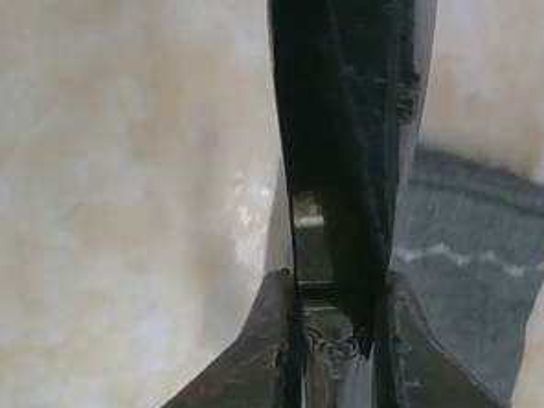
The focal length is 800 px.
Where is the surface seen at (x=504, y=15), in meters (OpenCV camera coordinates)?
(0.086, -0.070, 0.284)

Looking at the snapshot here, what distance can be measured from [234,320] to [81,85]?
0.094 metres

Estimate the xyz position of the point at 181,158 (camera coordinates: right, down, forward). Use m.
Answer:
(-0.029, -0.015, 0.271)

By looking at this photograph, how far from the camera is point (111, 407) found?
28.0cm

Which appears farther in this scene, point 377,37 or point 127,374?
point 127,374

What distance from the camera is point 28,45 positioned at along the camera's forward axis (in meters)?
0.258

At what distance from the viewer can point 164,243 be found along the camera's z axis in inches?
10.82

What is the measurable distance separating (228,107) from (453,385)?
0.629ft

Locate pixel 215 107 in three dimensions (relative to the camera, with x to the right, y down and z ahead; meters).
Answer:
(-0.018, -0.033, 0.271)

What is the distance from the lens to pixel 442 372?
0.096 metres

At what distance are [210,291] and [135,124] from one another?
0.062 m

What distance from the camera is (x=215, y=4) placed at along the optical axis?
10.47 inches

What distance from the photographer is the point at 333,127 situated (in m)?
0.105

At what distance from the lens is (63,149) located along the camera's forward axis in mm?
265

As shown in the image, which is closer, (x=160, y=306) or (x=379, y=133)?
(x=379, y=133)

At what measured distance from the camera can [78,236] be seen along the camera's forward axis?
270mm

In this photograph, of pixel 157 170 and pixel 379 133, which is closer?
pixel 379 133

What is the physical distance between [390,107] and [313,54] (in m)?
0.013

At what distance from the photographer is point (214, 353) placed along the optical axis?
0.930 ft

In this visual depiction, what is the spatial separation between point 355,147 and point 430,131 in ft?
0.609

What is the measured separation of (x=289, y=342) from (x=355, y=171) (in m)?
0.025
